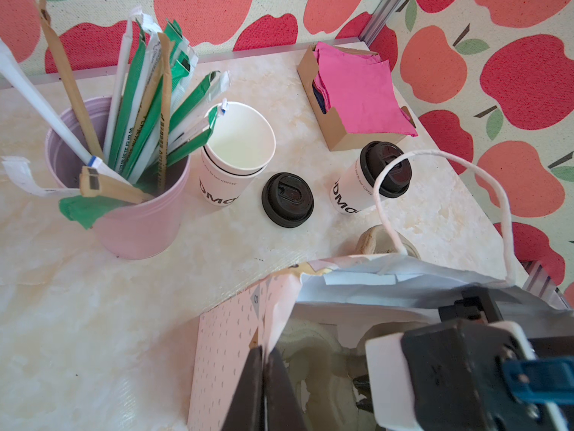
From the lens, the plain brown cardboard holder @ (350, 139) is about 512 millimetres away.
In camera coordinates, the smooth marble-look bench @ (24, 325) has a depth of 244 millimetres.
The segment joining the matt pink plastic cup @ (138, 227) and the plain brown cardboard holder @ (350, 139) has a length of 417 millimetres.
Of the two, the matt pink plastic cup @ (138, 227) and the satin black plastic lid @ (378, 156), the one nearest the camera is the matt pink plastic cup.
Point (386, 31) appears at a camera distance of 761 millimetres.
Of point (111, 347) and the white paper cup @ (350, 183), the camera is farther from the white paper cup @ (350, 183).
